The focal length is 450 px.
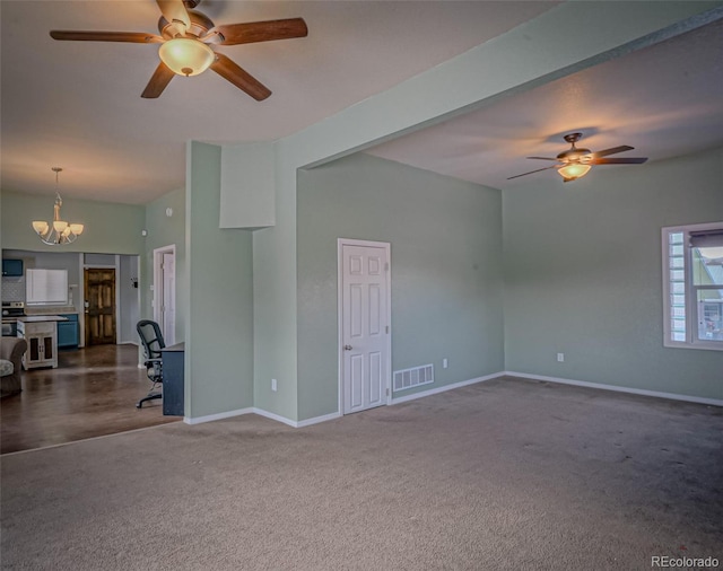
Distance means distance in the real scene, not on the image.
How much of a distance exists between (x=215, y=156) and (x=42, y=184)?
3.52 m

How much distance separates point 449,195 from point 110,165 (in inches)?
176

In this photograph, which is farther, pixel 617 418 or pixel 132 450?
pixel 617 418

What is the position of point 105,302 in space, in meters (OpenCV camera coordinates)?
(-6.46, 0.44, 11.44)

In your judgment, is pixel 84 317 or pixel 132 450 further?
pixel 84 317

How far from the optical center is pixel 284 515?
9.14 ft

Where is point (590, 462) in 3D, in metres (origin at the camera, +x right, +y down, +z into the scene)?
(1.81, 1.40, 3.59)

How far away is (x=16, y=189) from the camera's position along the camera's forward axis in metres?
6.91

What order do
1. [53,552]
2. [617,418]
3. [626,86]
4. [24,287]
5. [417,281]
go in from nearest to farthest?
[53,552] < [626,86] < [617,418] < [417,281] < [24,287]

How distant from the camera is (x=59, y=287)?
10297 mm

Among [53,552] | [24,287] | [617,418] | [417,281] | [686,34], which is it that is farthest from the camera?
[24,287]

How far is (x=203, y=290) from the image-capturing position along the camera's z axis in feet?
15.8

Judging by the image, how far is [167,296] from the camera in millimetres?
7465

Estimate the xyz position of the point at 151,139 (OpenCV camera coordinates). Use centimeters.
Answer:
(-220, -154, 476)

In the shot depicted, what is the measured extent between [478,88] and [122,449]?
159 inches

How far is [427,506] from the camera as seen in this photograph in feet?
9.46

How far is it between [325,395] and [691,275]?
463 cm

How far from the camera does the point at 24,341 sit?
6195 millimetres

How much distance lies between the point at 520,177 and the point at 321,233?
336 centimetres

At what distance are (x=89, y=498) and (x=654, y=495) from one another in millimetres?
3756

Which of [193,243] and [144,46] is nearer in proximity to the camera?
[144,46]

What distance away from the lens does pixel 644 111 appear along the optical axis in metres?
4.03

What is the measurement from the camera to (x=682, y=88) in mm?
3592
